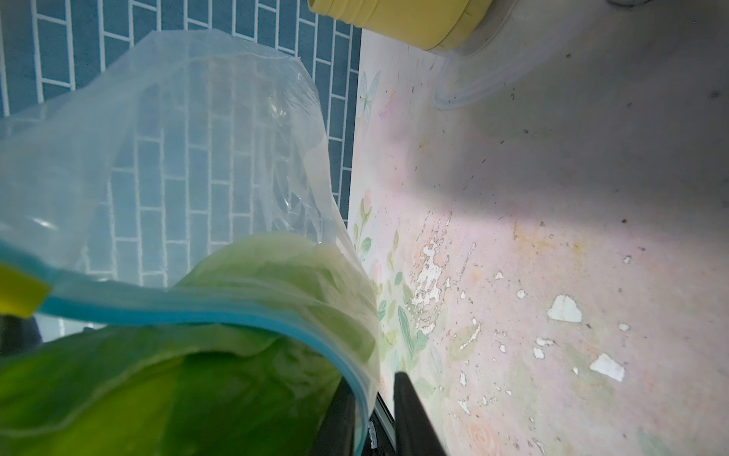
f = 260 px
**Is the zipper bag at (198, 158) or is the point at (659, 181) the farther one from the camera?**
The zipper bag at (198, 158)

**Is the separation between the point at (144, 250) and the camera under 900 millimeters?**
Yes

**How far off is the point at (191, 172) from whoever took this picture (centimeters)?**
50.7 centimeters

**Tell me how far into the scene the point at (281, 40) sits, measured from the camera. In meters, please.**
0.549 meters

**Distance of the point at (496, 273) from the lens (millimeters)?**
226 millimeters

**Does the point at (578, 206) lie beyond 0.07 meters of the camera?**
Yes

